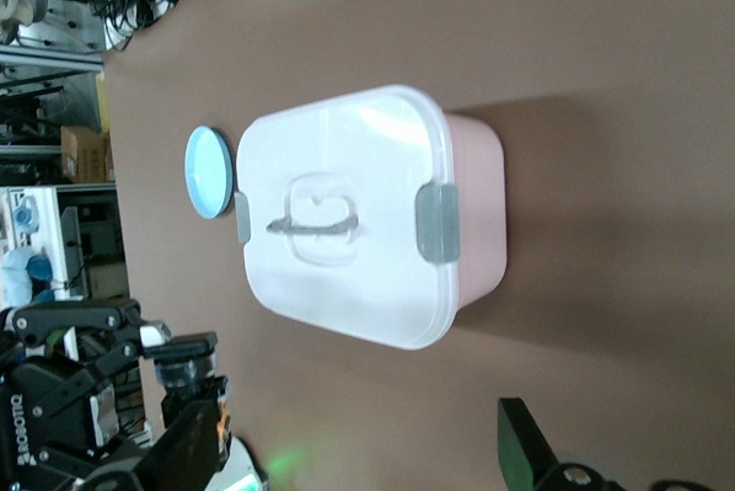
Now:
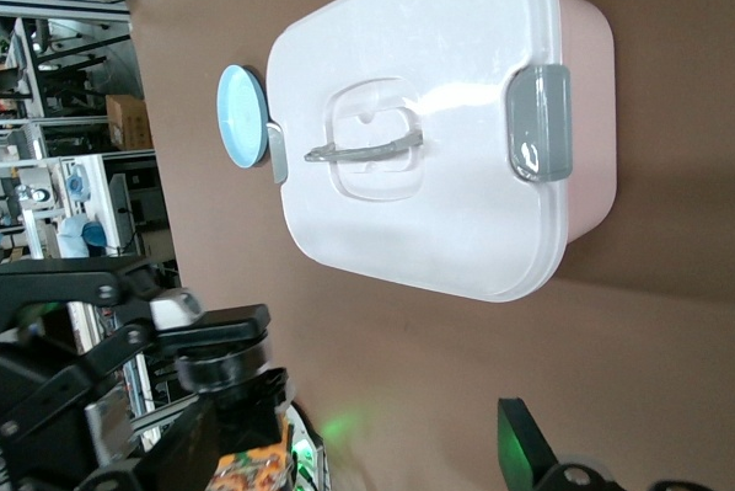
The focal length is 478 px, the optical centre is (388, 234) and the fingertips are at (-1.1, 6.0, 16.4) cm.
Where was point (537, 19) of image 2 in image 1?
[436, 152]
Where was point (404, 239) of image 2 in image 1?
[343, 296]
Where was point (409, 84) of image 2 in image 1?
[350, 181]
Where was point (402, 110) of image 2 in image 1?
[344, 198]
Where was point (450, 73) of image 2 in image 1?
[378, 178]
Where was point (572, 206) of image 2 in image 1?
[464, 278]
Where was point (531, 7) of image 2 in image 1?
[432, 145]
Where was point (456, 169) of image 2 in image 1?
[381, 248]
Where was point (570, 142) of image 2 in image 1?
[459, 236]
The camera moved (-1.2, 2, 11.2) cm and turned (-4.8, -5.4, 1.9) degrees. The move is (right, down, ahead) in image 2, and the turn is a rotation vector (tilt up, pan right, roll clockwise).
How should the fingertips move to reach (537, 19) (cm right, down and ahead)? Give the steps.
Same point in image 1: (436, 152)
Lens distortion: small
Without the rotation = (436, 152) rotated by (4.8, 5.4, -1.9) degrees = (480, 106)
Disparity in y = 106 - 19 = 87 px
Pixels from centre = 106 - 234 = -128 px
Depth = (focal length * move down - pixels from centre * move ahead) / disparity = (478 * 2 - (-128) * 11.2) / 87 = (956 - (-1433.6)) / 87 = 2389.6 / 87 = 27.5 cm
Right of the camera: about 8.7 cm
Down from the camera: about -12.5 cm
Offset = (right, down, depth) - fingertips = (8.7, -12.5, 27.5) - (-1.1, 6.0, 16.4) = (9.8, -18.5, 11.1) cm
Between the fingers? no
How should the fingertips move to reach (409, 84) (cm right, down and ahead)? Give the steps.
Same point in image 1: (350, 181)
Lens distortion: small
Without the rotation = (350, 181) rotated by (4.8, 5.4, -1.9) degrees = (393, 141)
Disparity in y = 141 - 84 = 57 px
Pixels from centre = 141 - 234 = -93 px
Depth = (focal length * move down - pixels from centre * move ahead) / disparity = (478 * 2 - (-93) * 11.2) / 57 = (956 - (-1041.6)) / 57 = 1997.6 / 57 = 35.0 cm
Right of the camera = (x - centre x) * depth / focal length = (409 - 388) * 35.0 / 478 = 1.5 cm
Down from the camera = (y - centre y) * depth / focal length = (84 - 234) * 35.0 / 478 = -11.0 cm
Offset = (right, down, depth) - fingertips = (1.5, -11.0, 35.0) - (-1.1, 6.0, 16.4) = (2.6, -17.0, 18.6) cm
Between the fingers? no
